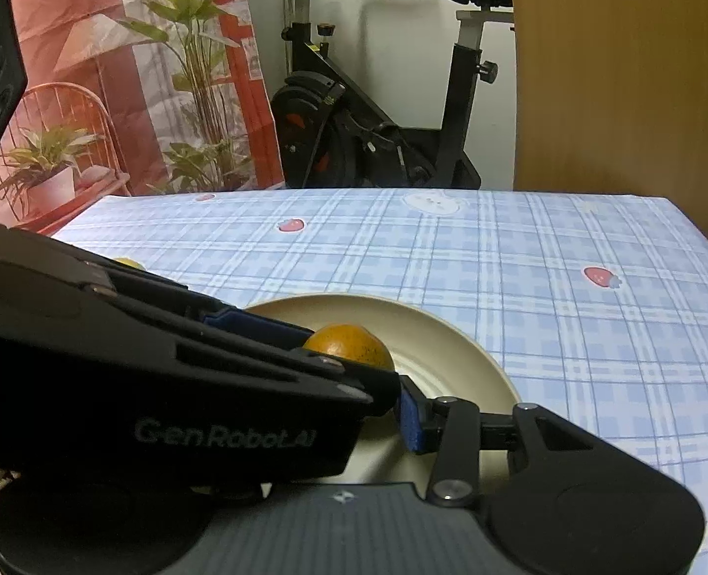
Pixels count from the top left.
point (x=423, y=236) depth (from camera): 29.9cm
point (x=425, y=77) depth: 109.7cm
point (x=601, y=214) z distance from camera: 30.4cm
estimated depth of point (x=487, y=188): 116.0cm
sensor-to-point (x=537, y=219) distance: 30.4cm
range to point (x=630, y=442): 13.2cm
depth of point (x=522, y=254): 26.3cm
